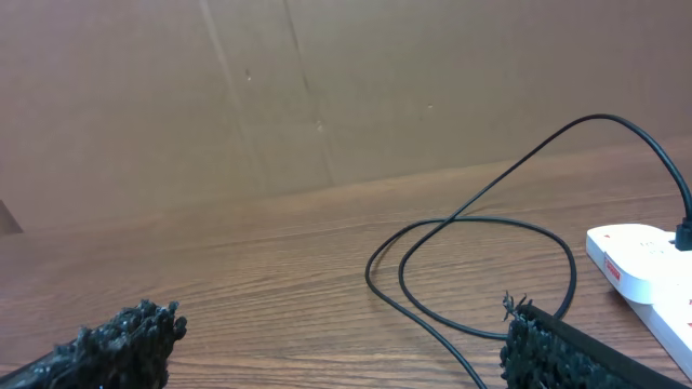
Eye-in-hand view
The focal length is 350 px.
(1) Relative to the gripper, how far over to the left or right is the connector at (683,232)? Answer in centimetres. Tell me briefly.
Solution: The side-to-side move that centers the gripper on the connector at (683,232) is 24.2 cm right.
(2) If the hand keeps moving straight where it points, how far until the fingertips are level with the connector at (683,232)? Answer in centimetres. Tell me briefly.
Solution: The approach-axis offset between the TCP and the connector at (683,232) is 14.4 cm.
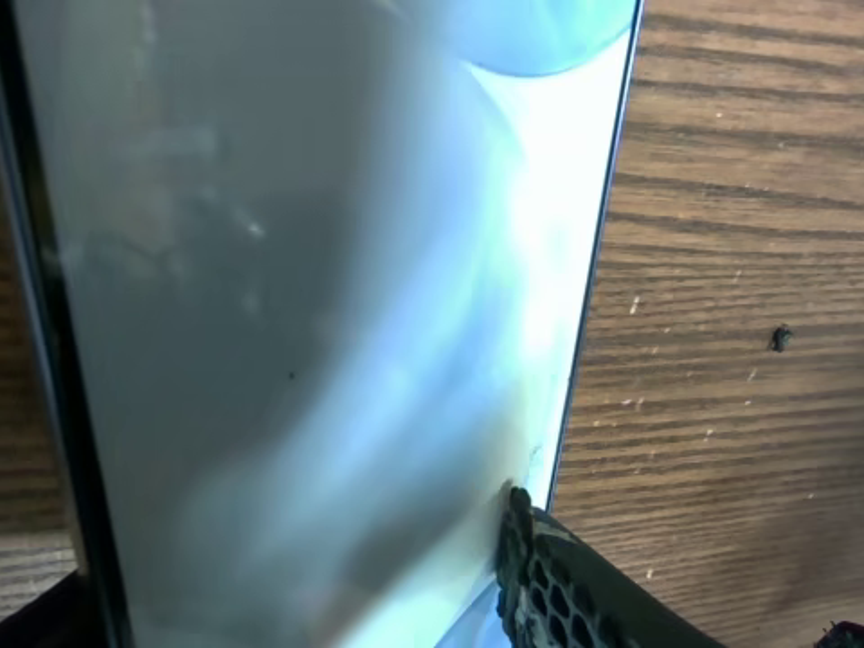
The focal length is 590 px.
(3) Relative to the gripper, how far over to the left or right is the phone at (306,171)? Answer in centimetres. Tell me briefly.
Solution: The side-to-side move that centers the gripper on the phone at (306,171) is 0.5 cm left.
